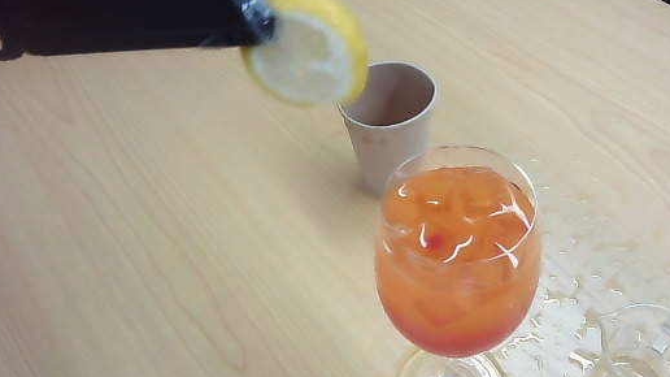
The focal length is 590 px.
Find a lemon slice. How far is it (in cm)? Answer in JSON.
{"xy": [313, 61], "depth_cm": 20.3}
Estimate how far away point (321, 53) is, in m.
0.201
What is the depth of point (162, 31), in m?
0.199
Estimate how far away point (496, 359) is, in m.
0.415
